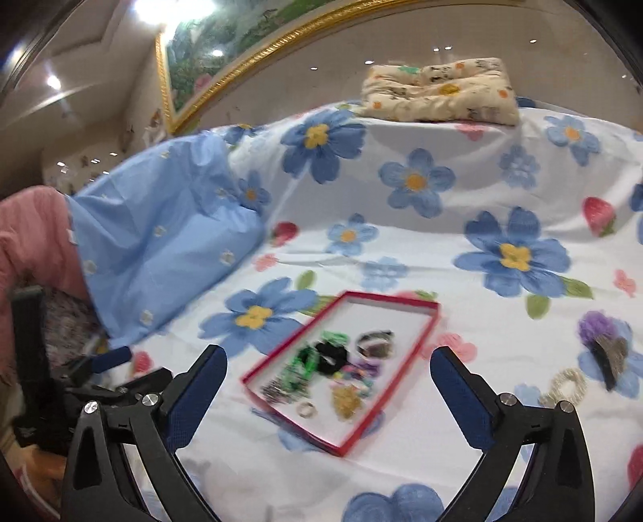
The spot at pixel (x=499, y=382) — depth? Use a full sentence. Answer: The picture puts the spot at pixel (x=499, y=382) at a depth of 24.0 centimetres.
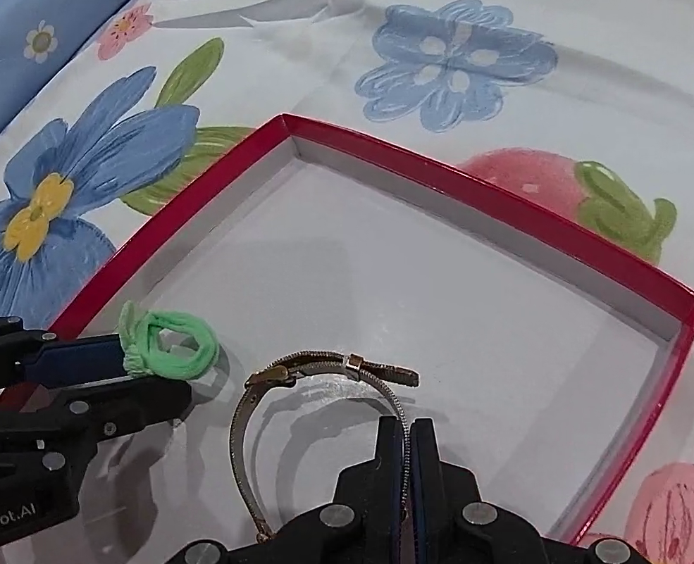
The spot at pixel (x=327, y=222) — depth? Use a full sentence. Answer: The picture puts the spot at pixel (x=327, y=222) at a depth of 19.2 centimetres.
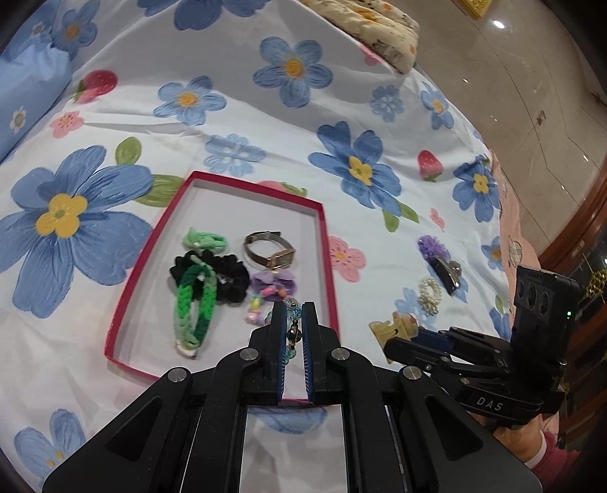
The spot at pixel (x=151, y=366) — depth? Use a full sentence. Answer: The picture puts the spot at pixel (x=151, y=366) at a depth of 16.0 centimetres.
